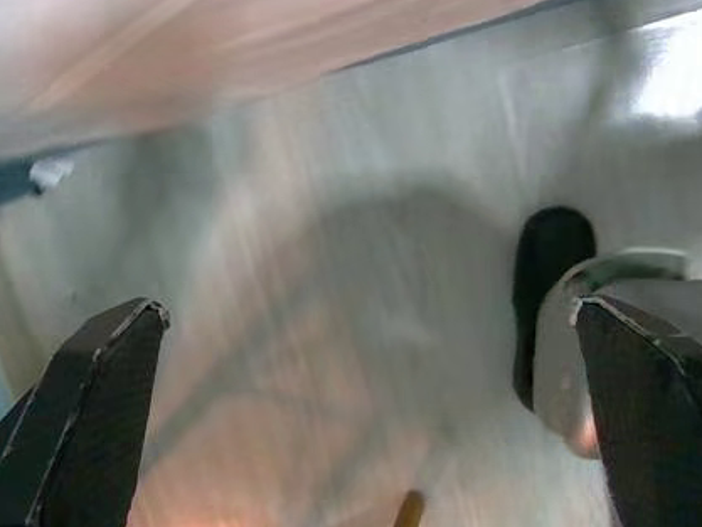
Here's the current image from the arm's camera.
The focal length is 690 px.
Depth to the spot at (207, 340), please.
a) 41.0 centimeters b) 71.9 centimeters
b

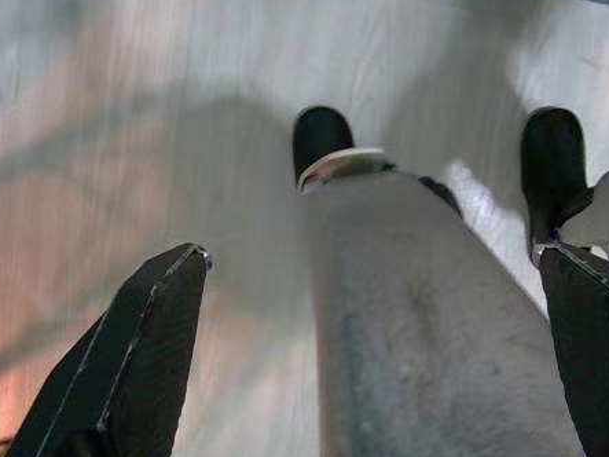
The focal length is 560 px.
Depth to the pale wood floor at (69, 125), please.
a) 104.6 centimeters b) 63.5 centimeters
b

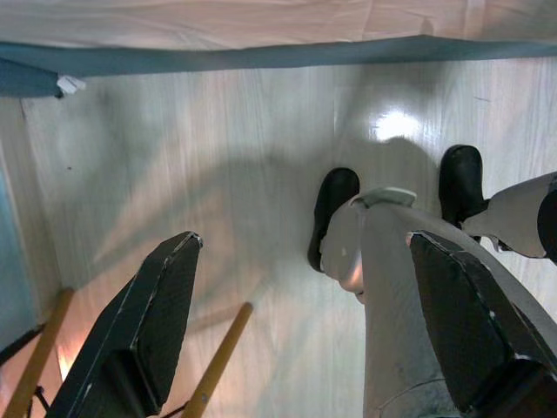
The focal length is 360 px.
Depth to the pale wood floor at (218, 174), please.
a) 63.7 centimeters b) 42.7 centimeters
a

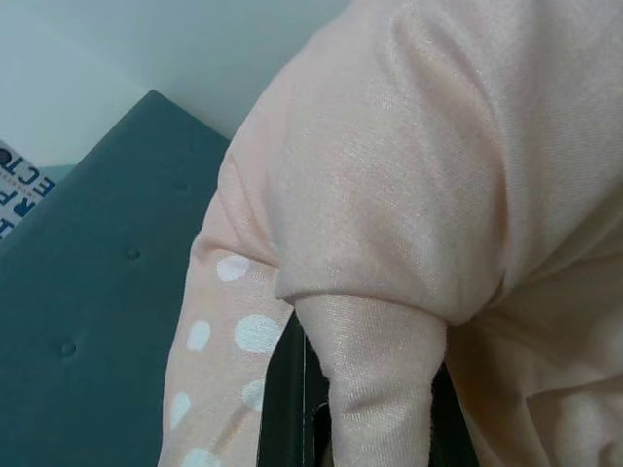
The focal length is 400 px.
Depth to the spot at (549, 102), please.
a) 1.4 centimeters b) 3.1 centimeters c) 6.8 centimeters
c

